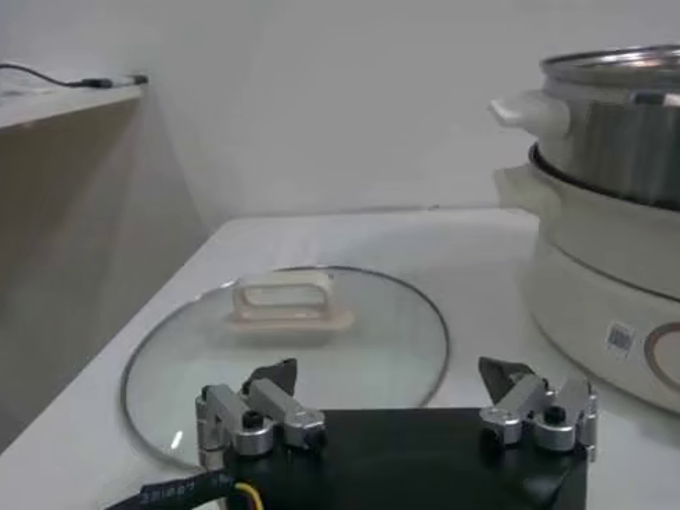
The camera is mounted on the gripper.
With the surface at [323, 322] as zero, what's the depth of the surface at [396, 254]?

The depth gap between the surface at [323, 322] and the farther surface at [396, 254] is 17.3 centimetres.

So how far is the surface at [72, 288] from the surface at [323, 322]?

Measured point to point, the surface at [72, 288] and the surface at [323, 322] are 64.3 centimetres apart.

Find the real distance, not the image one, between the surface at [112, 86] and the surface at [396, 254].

Between the surface at [112, 86] and the surface at [396, 254], the distance is 42.9 centimetres.

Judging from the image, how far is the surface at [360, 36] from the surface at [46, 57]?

The distance of the surface at [360, 36] from the surface at [46, 57] is about 44.9 centimetres.

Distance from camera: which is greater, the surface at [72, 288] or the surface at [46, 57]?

Of the pair the surface at [72, 288] and the surface at [46, 57], the one farther out is the surface at [72, 288].

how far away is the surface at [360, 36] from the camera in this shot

Along the camera's viewing axis, the surface at [360, 36] is 59.3 centimetres out.

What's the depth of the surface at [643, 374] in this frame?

Seen from the camera, the surface at [643, 374] lies at a depth of 29.0 centimetres.

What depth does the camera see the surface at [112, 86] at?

From the lens, the surface at [112, 86] is about 60.9 centimetres away.

